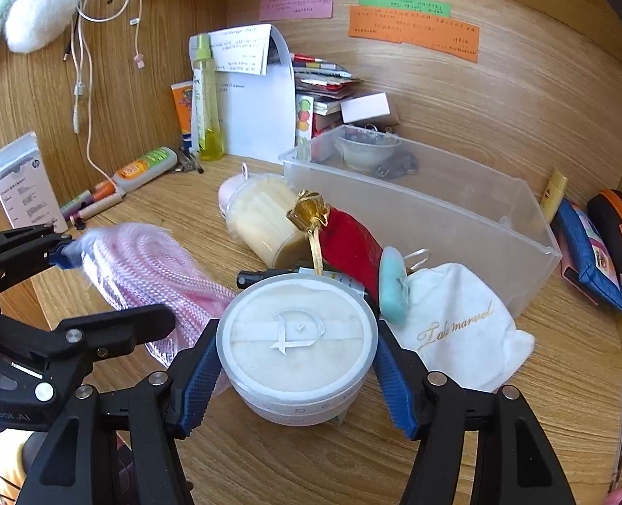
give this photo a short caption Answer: robot gripper tidying a cluttered desk
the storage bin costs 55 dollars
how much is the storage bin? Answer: 55 dollars
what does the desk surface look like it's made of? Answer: wood or wood-look laminate
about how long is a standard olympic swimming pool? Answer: 50 metres
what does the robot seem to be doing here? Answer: it seems to be gripping a round, white-topped container above a cluttered desk.
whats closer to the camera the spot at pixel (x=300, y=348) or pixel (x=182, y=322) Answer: the spot at pixel (x=300, y=348)
